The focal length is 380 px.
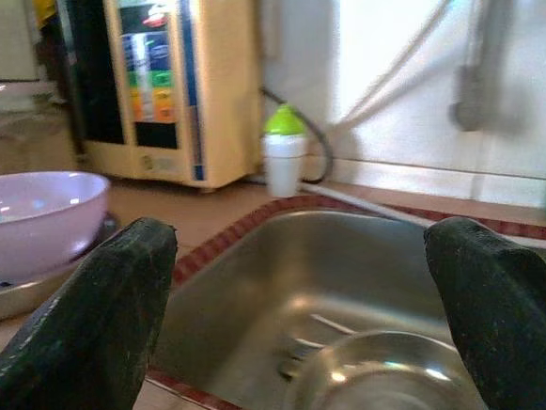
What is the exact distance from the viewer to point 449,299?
0.089 meters

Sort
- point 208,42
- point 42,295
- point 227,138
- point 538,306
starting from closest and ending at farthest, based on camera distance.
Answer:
point 538,306 < point 42,295 < point 208,42 < point 227,138

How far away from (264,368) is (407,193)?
0.290m

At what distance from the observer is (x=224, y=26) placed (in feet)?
1.408

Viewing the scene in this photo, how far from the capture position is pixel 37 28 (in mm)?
438

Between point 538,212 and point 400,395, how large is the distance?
0.285 metres

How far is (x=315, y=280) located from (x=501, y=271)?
16.99 inches

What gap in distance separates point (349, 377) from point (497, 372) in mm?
289

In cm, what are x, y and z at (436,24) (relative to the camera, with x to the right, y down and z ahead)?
(19.5, -21.5, 45.1)

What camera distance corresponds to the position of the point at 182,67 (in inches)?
16.79

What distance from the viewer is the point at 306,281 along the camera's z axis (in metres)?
0.493

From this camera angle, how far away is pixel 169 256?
0.303ft

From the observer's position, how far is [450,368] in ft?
1.028

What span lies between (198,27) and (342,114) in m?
0.226

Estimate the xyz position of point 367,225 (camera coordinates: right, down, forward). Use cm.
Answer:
(11.5, 2.4, 46.2)

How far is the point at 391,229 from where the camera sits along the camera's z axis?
1.475 ft

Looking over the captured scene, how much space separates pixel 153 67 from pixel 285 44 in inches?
7.71

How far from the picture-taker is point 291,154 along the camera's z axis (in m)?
0.470

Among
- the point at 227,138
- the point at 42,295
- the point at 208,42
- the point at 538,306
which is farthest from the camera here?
the point at 227,138

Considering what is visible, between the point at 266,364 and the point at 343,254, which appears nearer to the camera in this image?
the point at 266,364

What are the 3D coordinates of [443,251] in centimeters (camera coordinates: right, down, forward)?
(4.1, 1.1, 9.2)

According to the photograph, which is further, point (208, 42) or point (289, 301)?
point (289, 301)

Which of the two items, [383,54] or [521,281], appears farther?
[383,54]
